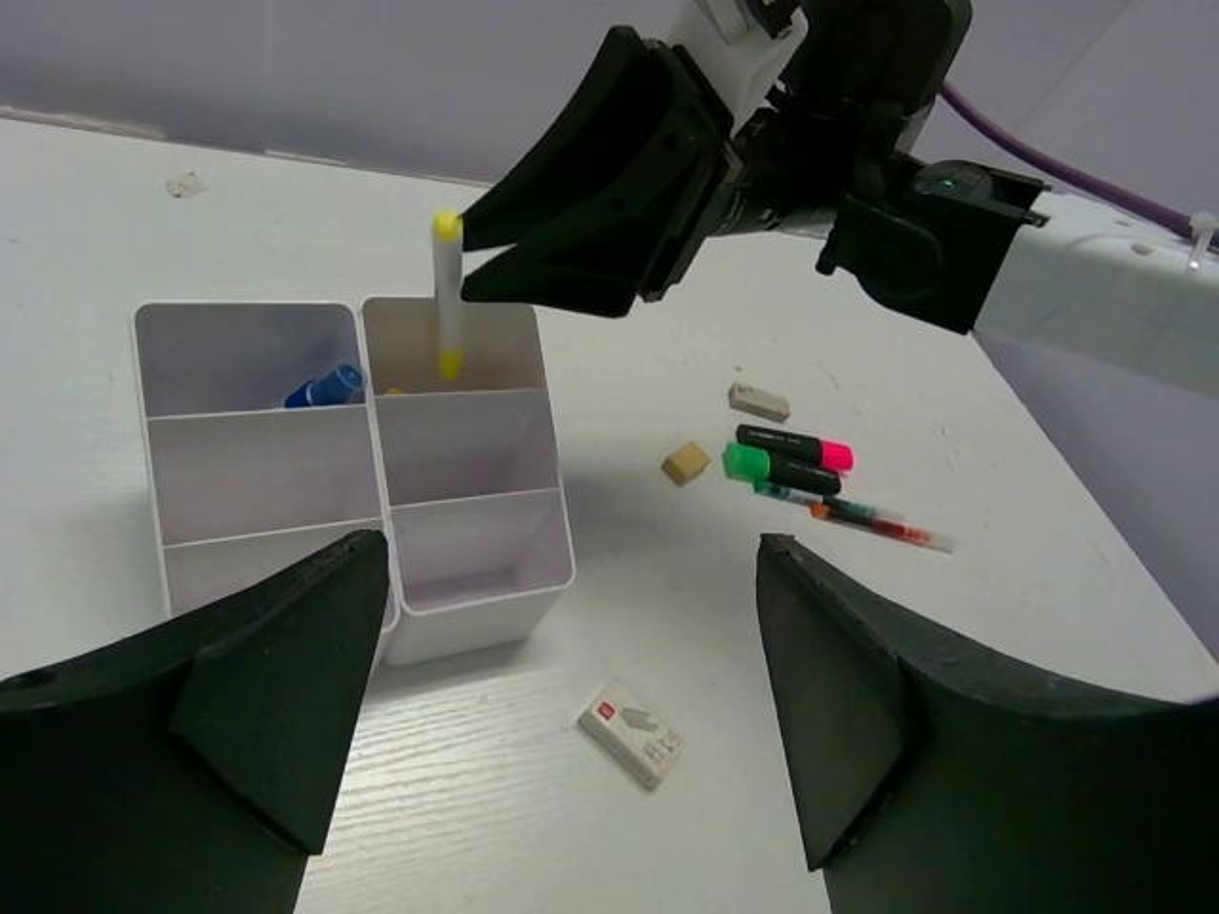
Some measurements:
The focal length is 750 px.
| the wrapped eraser seen at column 629, row 732 size along longest axis (mm) | 58 |
| grip width for the wrapped eraser seen at column 629, row 732 (mm) | 32 |
| the pale eraser seen at column 760, row 400 ↔ the wrapped eraser seen at column 629, row 732 distance (mm) | 331 |
| real distance the thin red pen seen at column 867, row 522 to the beige eraser seen at column 684, row 463 (mm) | 172 |
| farther from viewpoint the thin red pen vs the wrapped eraser seen at column 629, row 732 | thin red pen |
